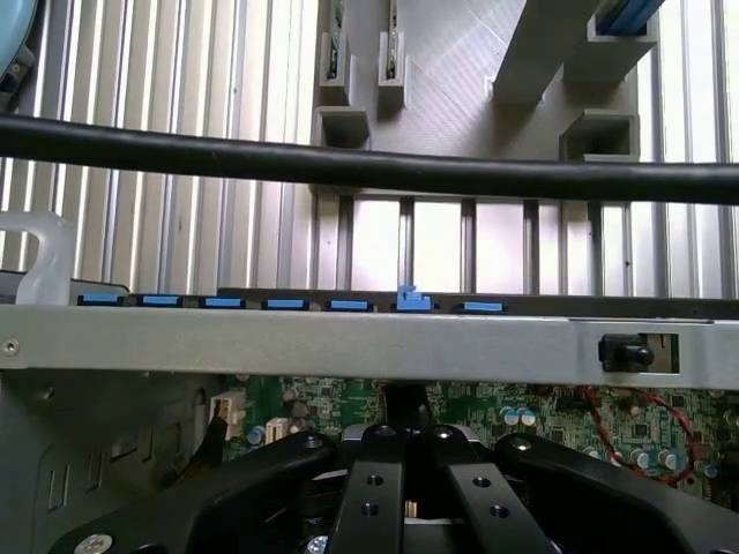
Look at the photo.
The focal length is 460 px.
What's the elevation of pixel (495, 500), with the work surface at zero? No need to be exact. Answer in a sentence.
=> It's 20 cm up.
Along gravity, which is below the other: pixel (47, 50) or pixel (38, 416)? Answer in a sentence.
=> Pixel (47, 50) is lower.
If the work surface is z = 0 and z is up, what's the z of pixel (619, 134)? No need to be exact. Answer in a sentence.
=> Its height is 4 cm.
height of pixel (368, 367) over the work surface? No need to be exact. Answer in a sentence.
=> It's 17 cm up.
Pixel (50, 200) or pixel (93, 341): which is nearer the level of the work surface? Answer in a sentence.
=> It's pixel (50, 200).
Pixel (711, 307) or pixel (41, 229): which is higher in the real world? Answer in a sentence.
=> Pixel (41, 229) is higher.
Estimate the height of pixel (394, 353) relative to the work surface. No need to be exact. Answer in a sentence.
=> Its height is 17 cm.
